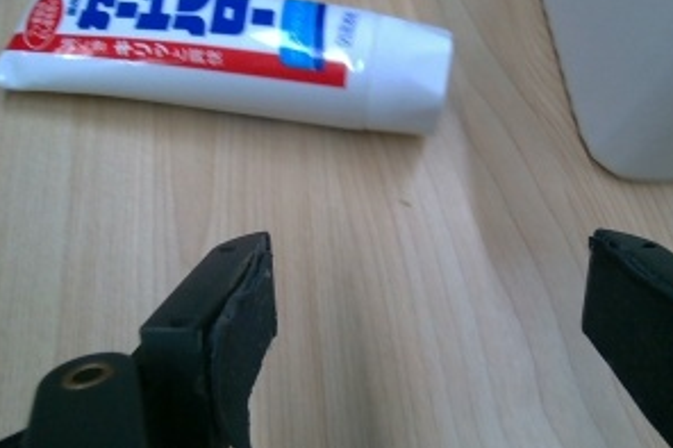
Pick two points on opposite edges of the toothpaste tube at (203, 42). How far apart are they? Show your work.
Real size ≈ 14.7 cm
Edges: (21, 21), (445, 70)
Size in the image = sqrt((445 - 21)^2 + (70 - 21)^2) = 427 px
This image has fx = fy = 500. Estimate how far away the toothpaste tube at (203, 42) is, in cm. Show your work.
Depth = focal length * real size / size in the image = 500 * 14.7 / 427 = 17.2 cm
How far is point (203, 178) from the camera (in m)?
0.172
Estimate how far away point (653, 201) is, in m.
0.193
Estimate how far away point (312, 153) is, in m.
0.181
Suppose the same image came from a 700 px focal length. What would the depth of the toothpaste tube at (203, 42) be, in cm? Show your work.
Depth = focal length * real size / size in the image = 700 * 14.7 / 427 = 24.1 cm
